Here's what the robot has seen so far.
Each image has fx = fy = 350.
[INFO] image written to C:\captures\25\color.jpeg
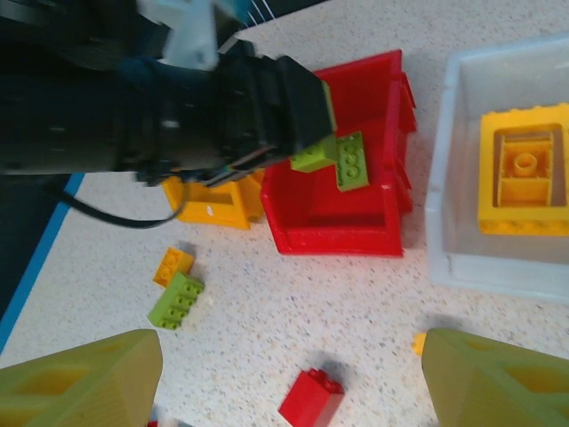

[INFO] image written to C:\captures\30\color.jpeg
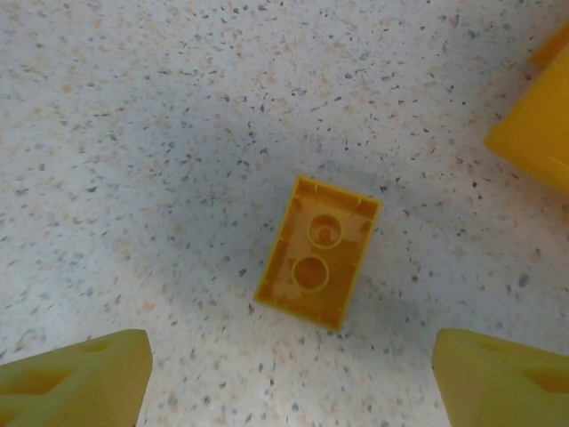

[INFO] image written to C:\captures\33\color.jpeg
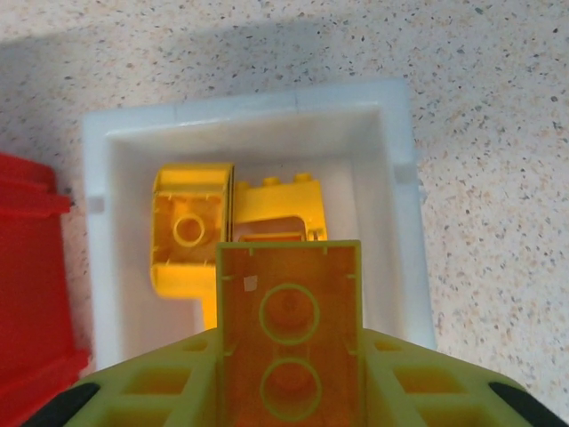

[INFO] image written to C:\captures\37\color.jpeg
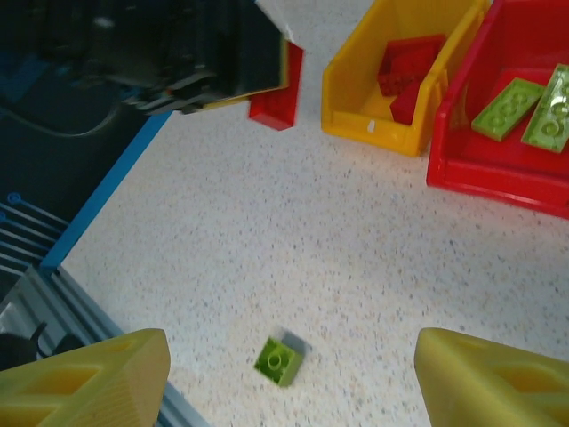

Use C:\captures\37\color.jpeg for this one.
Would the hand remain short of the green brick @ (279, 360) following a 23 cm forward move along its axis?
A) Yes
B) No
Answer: B)
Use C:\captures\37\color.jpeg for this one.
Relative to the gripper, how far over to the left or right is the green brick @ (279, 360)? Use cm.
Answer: left 0.8 cm
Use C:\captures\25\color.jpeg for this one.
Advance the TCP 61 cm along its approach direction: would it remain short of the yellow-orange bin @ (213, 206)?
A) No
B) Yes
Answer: A)
